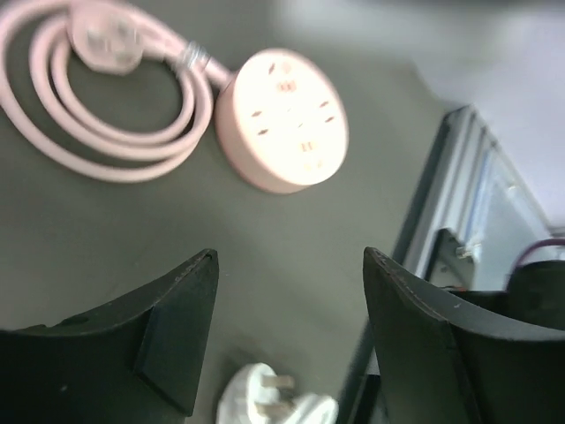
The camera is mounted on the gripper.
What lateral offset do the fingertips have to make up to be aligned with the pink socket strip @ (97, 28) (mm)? Left by 106 mm.
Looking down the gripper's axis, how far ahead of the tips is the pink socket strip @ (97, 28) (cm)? Approx. 11.5 cm.
